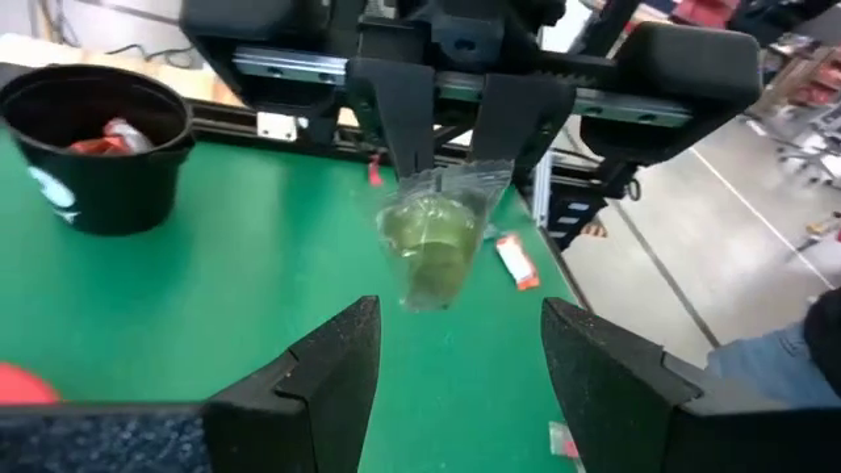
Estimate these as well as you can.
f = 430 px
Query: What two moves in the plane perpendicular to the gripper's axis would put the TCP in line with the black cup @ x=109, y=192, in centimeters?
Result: Shift 29.4 cm left and 3.3 cm down.
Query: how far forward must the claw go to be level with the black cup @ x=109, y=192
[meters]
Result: It's 0.274 m.
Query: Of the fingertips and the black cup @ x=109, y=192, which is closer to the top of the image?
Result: The black cup @ x=109, y=192 is nearer the top of the image than the fingertips.
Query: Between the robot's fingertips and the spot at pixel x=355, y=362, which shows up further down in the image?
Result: The spot at pixel x=355, y=362 is further down in the image.
